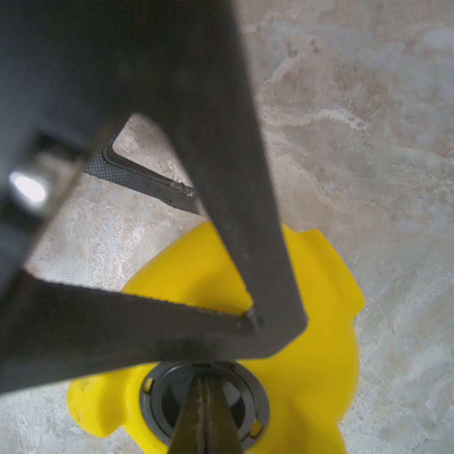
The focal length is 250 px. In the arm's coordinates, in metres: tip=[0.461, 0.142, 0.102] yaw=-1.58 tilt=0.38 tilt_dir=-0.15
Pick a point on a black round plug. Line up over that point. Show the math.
Black round plug: pixel (165, 397)
Going straight down, the gripper lands at: (197, 304)
Offset right in the picture: about -0.014 m
Offset up in the picture: about -0.003 m
Picture right, in the arm's axes = (cos(yaw), sin(yaw)) = (cos(-1.58), sin(-1.58)) = (-0.009, -1.000)
Picture up, in the arm's axes = (-sin(yaw), cos(yaw)) = (1.000, -0.009)
Move = offset right * picture right + offset up * picture up = -0.014 * (-0.009, -1.000) + (-0.003) * (1.000, -0.009) = (-0.003, 0.014) m
Goal = tip + move = (0.461, 0.142) + (-0.003, 0.014) = (0.458, 0.156) m
Distance to move = sqrt((-0.003)^2 + 0.014^2) = 0.014 m
Lined up before moving (within 0.02 m)? 0.014 < 0.02, so yes
